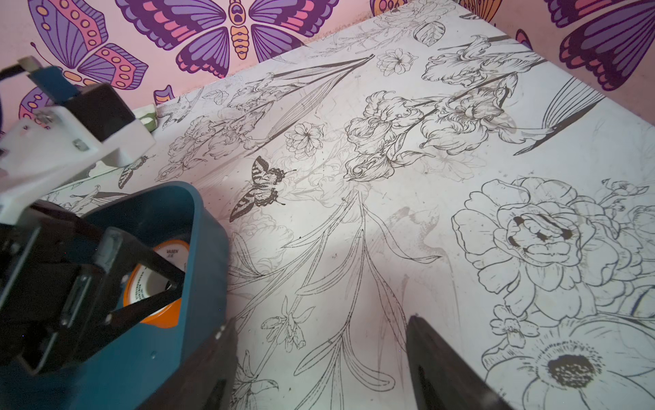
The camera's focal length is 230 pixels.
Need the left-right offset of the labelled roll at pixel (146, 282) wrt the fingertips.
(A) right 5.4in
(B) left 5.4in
(B)
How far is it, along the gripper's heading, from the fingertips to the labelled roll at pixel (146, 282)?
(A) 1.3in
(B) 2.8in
(B)
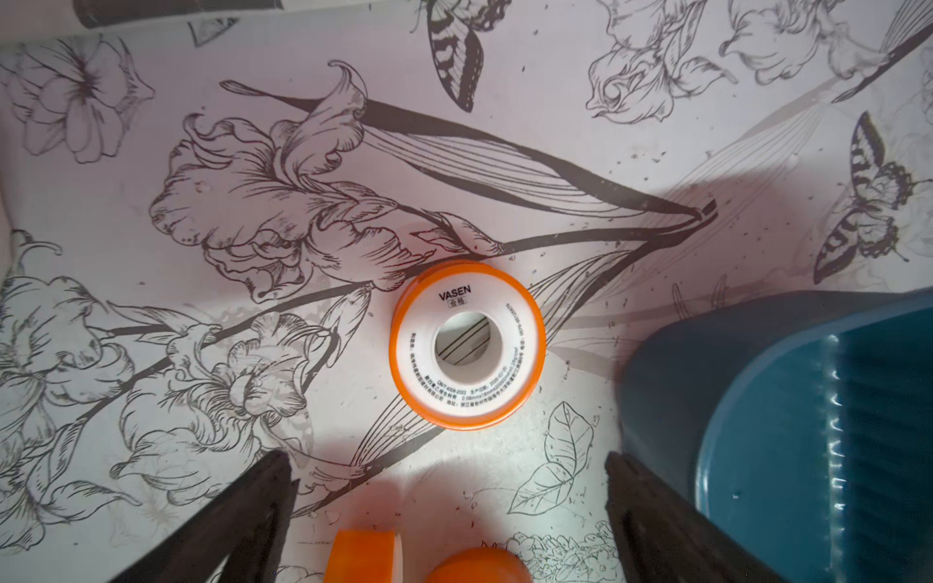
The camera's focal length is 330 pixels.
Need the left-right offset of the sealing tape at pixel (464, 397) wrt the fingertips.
Right 0.2in.
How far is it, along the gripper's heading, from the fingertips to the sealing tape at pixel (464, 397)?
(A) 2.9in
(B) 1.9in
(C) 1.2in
(B)
